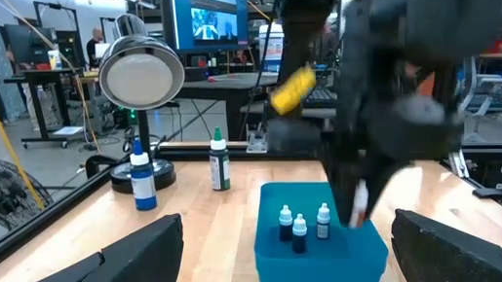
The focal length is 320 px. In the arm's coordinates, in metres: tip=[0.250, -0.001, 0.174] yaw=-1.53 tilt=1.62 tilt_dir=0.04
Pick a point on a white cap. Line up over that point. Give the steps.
White cap: pixel (299, 229)
Going straight down, the gripper lands: below the image
Offset right in the image ≈ 0.040 m
Offset up in the image ≈ 0.244 m
Image right, in the arm's axes = (cos(yaw), sin(yaw)) = (cos(-1.53), sin(-1.53)) = (0.041, -0.999)
Image up, in the arm's axes = (-sin(yaw), cos(yaw)) = (0.999, 0.041)
Move = offset right × image right + offset up × image up = 0.040 × (0.041, -0.999) + 0.244 × (0.999, 0.041) = (0.245, -0.030) m
New position = tip + move = (0.250, -0.001) + (0.245, -0.030) = (0.495, -0.031) m
Length of the move = √(0.245² + (-0.030)²) = 0.247 m
Already lined up (within 0.02 m)? 0.247 ≥ 0.02, so no
